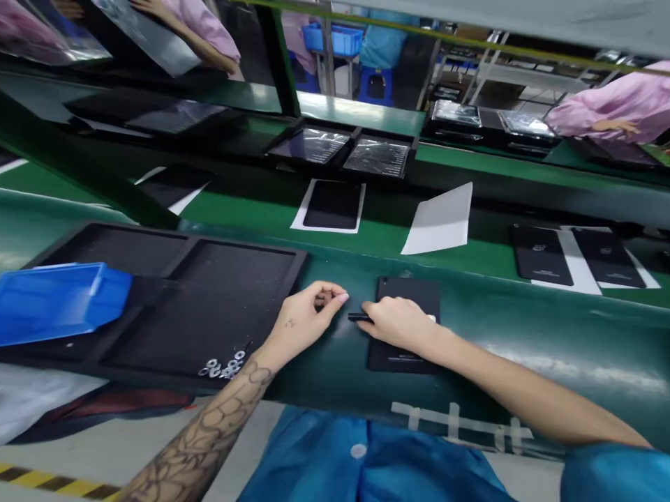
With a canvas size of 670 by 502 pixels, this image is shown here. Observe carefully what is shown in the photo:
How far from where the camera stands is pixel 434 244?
15.64 inches

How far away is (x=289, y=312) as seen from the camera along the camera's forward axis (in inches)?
12.23

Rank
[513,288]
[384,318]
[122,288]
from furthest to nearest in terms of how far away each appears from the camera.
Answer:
[122,288]
[513,288]
[384,318]

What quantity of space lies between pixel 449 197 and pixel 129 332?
677 millimetres

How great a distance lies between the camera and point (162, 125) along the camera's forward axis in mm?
742

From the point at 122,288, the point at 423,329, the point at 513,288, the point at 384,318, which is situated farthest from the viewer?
the point at 122,288

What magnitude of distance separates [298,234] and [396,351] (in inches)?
14.39

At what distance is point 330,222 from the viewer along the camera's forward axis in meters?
0.531

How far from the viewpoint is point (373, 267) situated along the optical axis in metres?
0.446

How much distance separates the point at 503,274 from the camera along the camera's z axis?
0.420m

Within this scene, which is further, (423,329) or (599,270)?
(599,270)

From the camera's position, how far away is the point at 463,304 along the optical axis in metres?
0.386

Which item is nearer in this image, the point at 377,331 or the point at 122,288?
the point at 377,331

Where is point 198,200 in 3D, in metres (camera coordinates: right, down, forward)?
(-0.321, -0.165, 0.605)

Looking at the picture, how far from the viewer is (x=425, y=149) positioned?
0.685 metres

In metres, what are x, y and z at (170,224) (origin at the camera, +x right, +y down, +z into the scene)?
(-0.324, -0.072, 0.515)

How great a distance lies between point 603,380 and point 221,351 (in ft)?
2.227

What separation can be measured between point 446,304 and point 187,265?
50.8cm

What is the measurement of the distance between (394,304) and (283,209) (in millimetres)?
411

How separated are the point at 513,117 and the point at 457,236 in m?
0.823

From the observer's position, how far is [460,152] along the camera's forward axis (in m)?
0.683

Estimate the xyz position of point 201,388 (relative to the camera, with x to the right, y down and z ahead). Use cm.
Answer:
(-19.4, 27.5, 37.6)

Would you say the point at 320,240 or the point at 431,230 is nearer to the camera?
the point at 431,230
